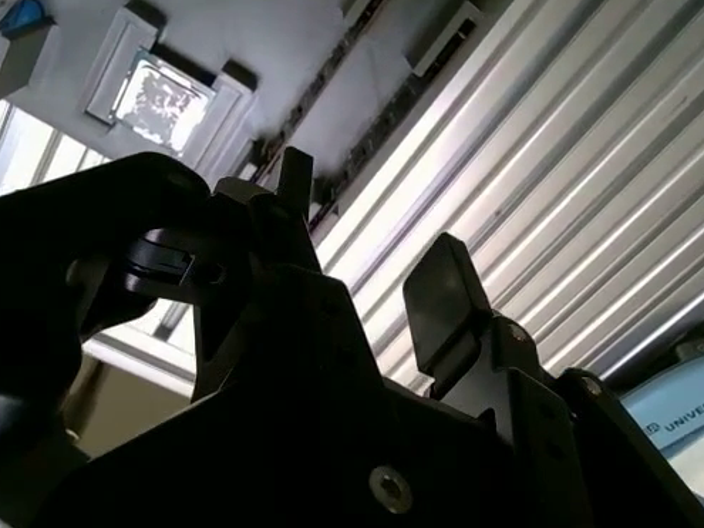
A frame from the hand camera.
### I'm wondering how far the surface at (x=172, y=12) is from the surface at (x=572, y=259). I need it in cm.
It comes to 24 cm.

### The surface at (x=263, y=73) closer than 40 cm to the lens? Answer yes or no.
yes

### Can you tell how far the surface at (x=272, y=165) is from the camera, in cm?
26 cm from the camera.

